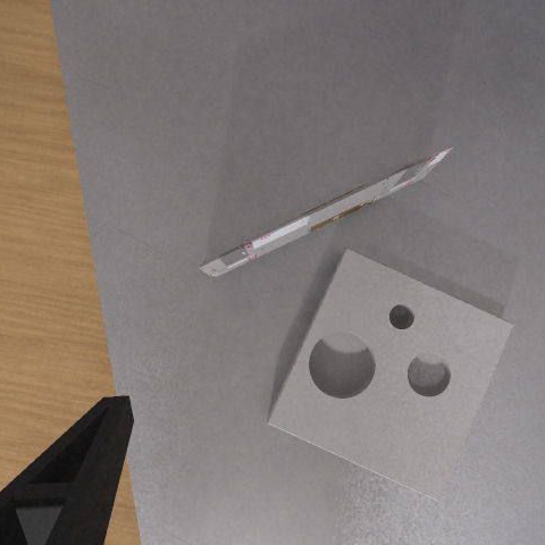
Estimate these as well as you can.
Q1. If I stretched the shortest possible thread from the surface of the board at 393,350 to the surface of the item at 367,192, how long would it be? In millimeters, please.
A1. ~16 mm

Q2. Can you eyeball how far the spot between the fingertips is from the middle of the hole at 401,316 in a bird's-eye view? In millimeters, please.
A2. ~48 mm

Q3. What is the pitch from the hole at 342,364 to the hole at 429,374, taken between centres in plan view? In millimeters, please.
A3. ~41 mm

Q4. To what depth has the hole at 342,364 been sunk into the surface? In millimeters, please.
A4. ~12 mm

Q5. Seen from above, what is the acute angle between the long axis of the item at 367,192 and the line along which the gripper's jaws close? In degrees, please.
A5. ~24 degrees

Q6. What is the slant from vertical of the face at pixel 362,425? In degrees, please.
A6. ~90 degrees

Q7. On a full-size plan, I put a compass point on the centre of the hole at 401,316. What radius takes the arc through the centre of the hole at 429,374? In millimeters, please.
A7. ~30 mm

